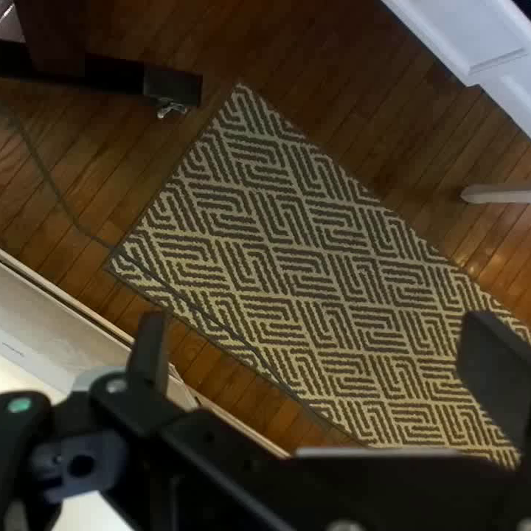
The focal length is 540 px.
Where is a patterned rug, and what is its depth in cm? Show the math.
Position in the image: (269, 240)
Opposite edges: (289, 391), (409, 227)
Apparent span = sqrt((409 - 289)^2 + (391 - 227)^2) = 203 px
True span ≈ 56.7 cm
Distance from the camera = focal length * true span / apparent span = 540 * 56.7 / 203 = 150.8 cm
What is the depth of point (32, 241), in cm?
130.6
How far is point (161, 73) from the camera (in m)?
1.246
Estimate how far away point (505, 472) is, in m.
0.093
